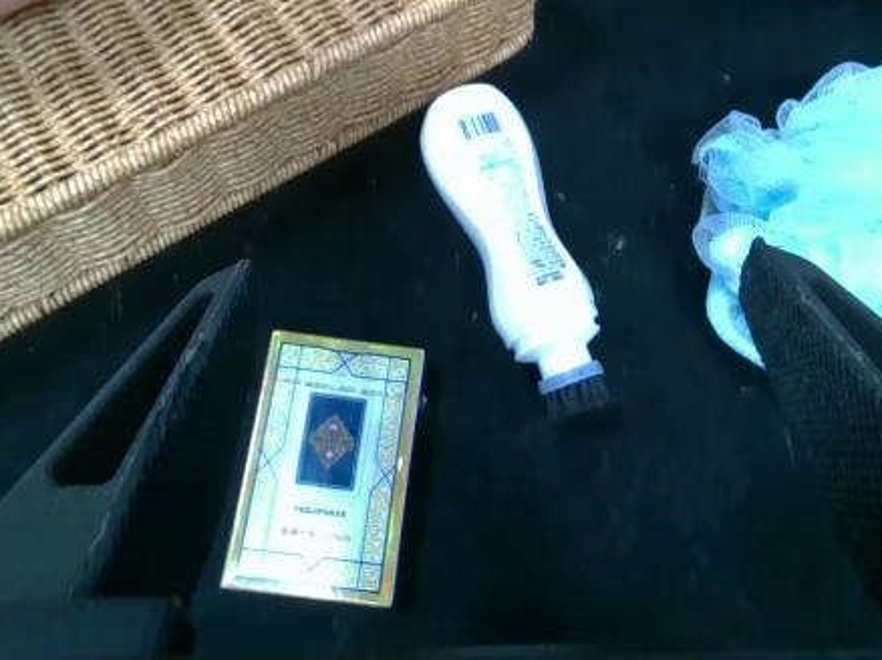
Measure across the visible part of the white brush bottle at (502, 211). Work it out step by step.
Actual size ≈ 14.7 cm
Edges: (453, 89), (582, 411)
Size in the image = √((582 - 453)² + (411 - 89)²) = 347 px
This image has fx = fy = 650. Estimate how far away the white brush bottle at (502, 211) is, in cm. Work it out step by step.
Depth = focal length · actual size / size in the image = 650 · 14.7 / 347 = 27.5 cm
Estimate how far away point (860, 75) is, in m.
0.246
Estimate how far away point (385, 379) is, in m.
0.257
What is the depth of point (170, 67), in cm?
30.3
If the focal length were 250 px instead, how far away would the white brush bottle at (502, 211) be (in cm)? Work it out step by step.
Depth = focal length · actual size / size in the image = 250 · 14.7 / 347 = 10.6 cm
